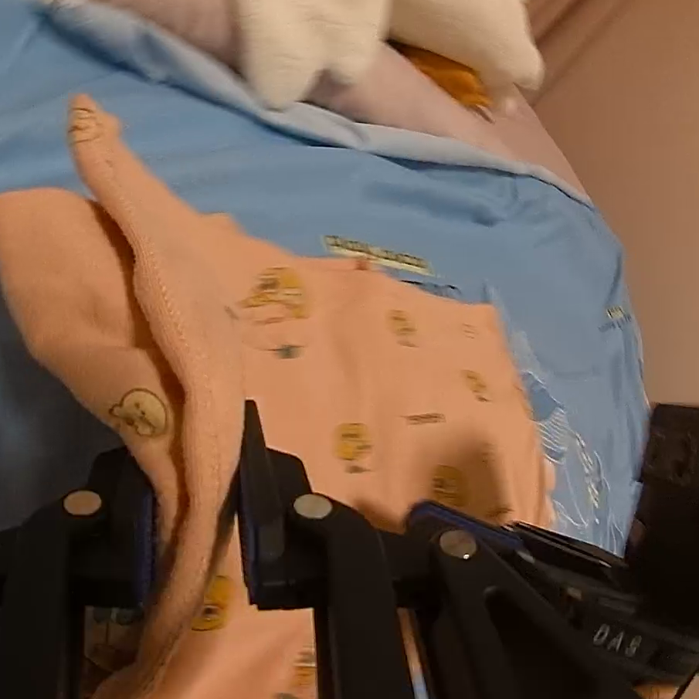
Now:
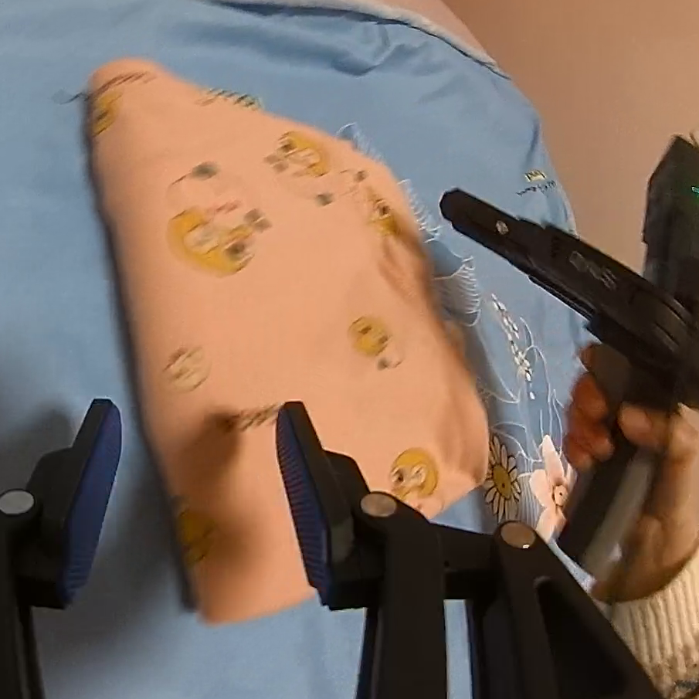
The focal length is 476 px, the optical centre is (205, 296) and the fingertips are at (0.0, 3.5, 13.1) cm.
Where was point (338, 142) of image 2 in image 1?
[475, 295]
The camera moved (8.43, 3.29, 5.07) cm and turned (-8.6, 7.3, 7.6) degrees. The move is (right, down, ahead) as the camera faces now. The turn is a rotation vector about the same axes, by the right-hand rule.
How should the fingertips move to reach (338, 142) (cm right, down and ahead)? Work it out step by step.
Match in image 1: (475, 295)
Lens distortion: too large to triangulate
Estimated depth ≈ 25.8 cm
Right of the camera ≈ 7.7 cm
Down from the camera ≈ -8.9 cm
Offset = (right, down, depth) − fingertips = (7.7, -8.9, 25.8) − (0.0, 3.5, 13.1) = (7.7, -12.4, 12.7) cm
Between the fingers? no
